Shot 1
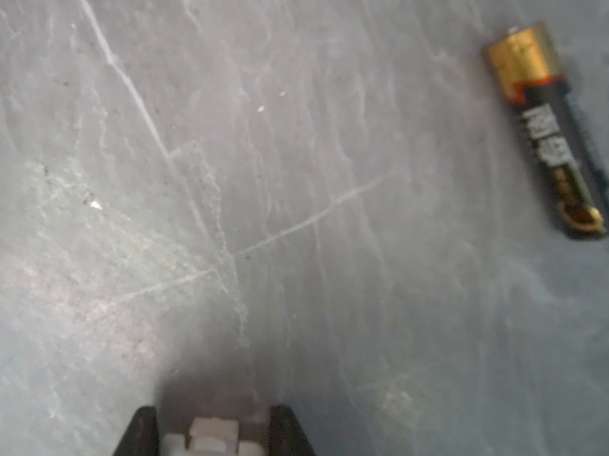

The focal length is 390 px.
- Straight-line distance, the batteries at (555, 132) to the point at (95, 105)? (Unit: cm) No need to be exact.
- That's roughly 10cm.
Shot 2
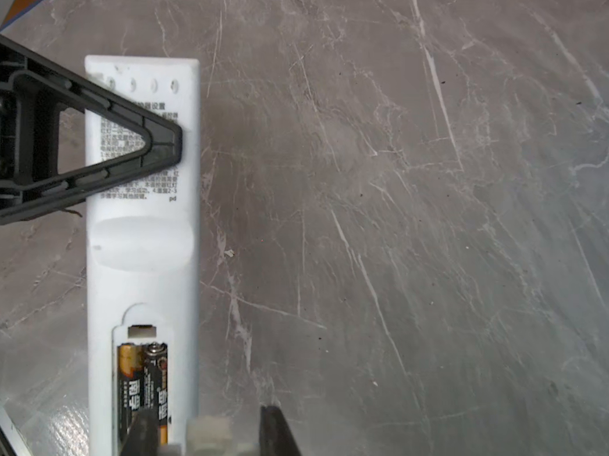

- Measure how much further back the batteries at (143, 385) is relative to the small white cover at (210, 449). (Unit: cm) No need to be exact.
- I'd say 7cm.
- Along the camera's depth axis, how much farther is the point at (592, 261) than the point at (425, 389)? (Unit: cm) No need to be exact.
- It's 5cm farther away.
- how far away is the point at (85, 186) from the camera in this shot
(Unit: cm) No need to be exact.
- Depth: 14cm.
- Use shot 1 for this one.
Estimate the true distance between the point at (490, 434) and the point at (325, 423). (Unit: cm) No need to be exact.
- Roughly 4cm.
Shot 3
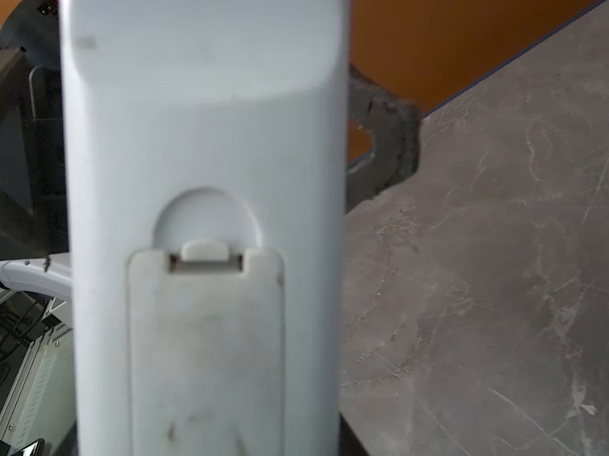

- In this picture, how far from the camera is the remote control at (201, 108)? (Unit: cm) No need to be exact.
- That's 6cm.
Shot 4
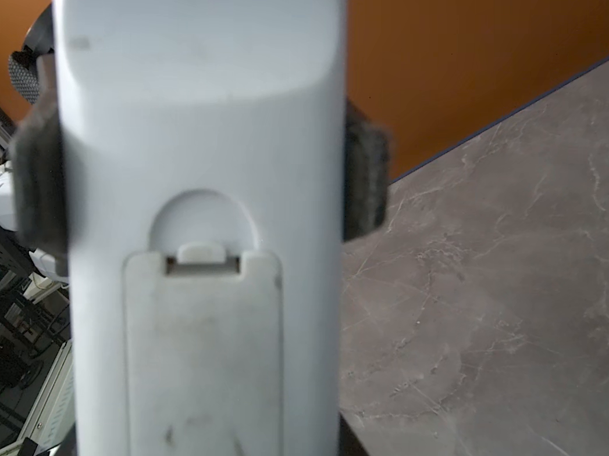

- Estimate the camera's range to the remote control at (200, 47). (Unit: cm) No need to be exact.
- It's roughly 6cm from the lens.
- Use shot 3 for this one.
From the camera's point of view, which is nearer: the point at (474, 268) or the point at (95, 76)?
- The point at (95, 76).
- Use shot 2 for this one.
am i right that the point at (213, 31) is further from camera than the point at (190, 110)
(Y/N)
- Y
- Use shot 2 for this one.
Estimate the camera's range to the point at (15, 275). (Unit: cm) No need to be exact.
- Roughly 29cm.
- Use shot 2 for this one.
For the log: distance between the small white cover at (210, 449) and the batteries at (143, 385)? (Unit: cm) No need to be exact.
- Best guess: 9cm.
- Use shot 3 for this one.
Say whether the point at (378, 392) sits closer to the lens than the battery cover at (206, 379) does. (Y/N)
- N
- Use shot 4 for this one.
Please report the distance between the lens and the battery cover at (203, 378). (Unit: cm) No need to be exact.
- Roughly 6cm.
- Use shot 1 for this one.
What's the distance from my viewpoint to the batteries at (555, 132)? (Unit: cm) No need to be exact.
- 9cm from the camera.
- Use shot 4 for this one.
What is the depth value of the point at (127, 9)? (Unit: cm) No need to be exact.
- Roughly 5cm.
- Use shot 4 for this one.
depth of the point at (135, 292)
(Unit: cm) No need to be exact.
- It's roughly 6cm from the lens.
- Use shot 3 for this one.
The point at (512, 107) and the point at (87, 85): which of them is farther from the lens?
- The point at (512, 107) is farther.
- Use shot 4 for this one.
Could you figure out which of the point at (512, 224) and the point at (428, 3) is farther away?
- The point at (428, 3) lies farther out.
